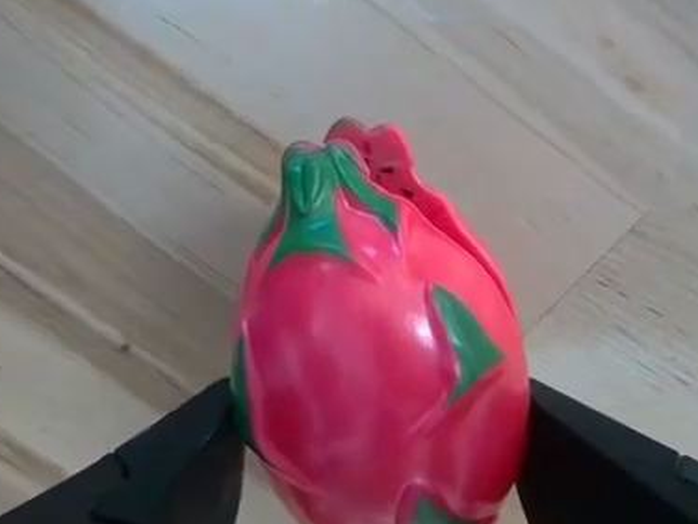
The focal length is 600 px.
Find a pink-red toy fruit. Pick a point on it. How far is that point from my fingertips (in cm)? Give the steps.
Where the fingertips would meet: pixel (389, 410), depth ≈ 11.0 cm
Pink-red toy fruit: pixel (381, 344), depth ≈ 8.1 cm
Ahead = object depth - fingertip depth = 8.1 - 11.0 = -2.9 cm
Right of the fingertips ≈ -0.4 cm
Down from the fingertips ≈ -1.4 cm
Distance = sqrt(ahead^2 + right^2 + down^2) = sqrt((-2.9)^2 + (-0.4)^2 + (-1.4)^2) = 3.2 cm
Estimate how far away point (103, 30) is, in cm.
10.7
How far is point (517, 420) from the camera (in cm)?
8.9
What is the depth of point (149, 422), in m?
0.139
